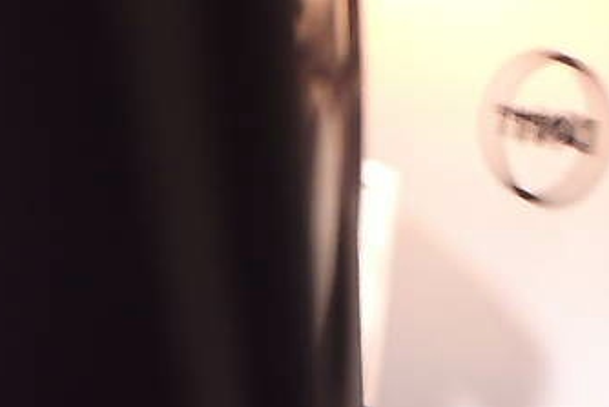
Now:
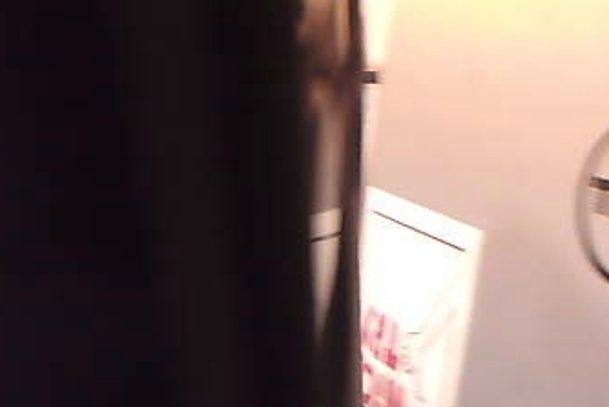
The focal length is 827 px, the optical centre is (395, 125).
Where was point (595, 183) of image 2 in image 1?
[501, 111]
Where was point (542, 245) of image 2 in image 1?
[453, 180]
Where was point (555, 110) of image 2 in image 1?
[459, 53]
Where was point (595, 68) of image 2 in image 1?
[498, 11]
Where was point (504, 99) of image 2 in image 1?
[404, 46]
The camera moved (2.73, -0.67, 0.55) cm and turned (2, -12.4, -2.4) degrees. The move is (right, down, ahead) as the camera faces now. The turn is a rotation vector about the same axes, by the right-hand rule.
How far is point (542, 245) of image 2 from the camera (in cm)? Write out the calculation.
Match in image 1: (453, 180)
Lens distortion: small
With the camera's turn undone = (453, 180) rotated by (-2, 12.4, 2.4) degrees = (636, 218)
Parallax in x = 636 - 542 = 94 px
Pixels from centre = 636 - 395 = 241 px
Depth = (focal length * move right - pixels from centre * move ahead) / parallax = (827 * 2.73 - 241 * 0.55) / 94 = (2257.71 - 132.55) / 94 = 2125.16 / 94 = 22.6 cm
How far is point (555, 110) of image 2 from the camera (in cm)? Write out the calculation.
Match in image 1: (459, 53)
Lens distortion: small
With the camera's turn undone = (459, 53) rotated by (-2, 12.4, 2.4) degrees = (647, 86)
Parallax in x = 647 - 555 = 92 px
Pixels from centre = 647 - 395 = 252 px
Depth = (focal length * move right - pixels from centre * move ahead) / parallax = (827 * 2.73 - 252 * 0.55) / 92 = (2257.71 - 138.6) / 92 = 2119.11 / 92 = 23.0 cm
